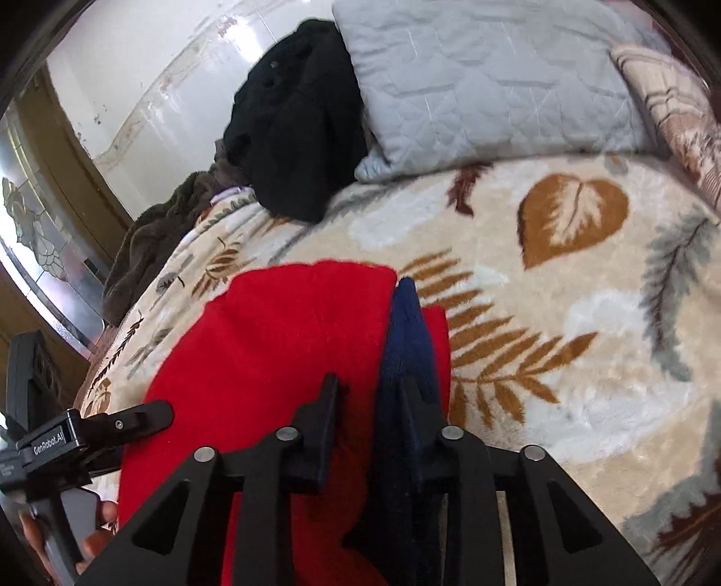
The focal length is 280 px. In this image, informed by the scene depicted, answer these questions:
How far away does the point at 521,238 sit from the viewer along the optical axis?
19.4cm

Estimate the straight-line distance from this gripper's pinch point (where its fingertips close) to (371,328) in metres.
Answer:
0.027

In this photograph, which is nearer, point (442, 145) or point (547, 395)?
point (547, 395)

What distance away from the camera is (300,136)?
1.005 feet

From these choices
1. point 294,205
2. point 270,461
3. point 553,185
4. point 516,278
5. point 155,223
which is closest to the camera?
point 270,461

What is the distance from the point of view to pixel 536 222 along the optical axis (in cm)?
19.8

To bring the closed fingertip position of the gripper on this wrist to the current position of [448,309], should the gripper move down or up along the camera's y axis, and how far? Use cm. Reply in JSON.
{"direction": "up", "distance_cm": 3.6}

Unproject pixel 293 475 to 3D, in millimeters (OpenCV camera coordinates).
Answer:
(-19, 46, 64)

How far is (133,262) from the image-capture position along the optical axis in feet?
1.690

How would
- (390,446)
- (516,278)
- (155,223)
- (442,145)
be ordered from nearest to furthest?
(390,446) → (516,278) → (442,145) → (155,223)

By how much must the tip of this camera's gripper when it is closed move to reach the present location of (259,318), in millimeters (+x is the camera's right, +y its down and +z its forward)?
(-67, -31, 35)

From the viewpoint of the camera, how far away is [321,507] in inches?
3.28

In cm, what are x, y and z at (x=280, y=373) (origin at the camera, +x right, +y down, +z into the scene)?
(-4.1, 3.1, 12.8)

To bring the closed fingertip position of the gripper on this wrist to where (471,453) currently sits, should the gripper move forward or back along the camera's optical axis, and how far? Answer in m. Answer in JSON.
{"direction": "back", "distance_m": 0.064}

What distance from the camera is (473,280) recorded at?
7.36 inches

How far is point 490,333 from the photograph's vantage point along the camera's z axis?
15.5 cm

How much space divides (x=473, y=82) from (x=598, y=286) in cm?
27.3

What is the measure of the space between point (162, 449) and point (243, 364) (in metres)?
0.075

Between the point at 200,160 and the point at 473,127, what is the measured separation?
973mm

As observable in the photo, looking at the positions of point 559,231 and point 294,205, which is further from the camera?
point 294,205

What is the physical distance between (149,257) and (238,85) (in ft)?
2.019

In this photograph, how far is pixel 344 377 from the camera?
11.5cm

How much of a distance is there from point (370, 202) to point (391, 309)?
0.227 metres

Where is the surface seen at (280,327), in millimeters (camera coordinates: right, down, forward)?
(-47, 11, 150)

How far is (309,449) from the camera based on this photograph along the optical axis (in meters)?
0.074

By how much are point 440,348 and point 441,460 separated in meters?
0.081
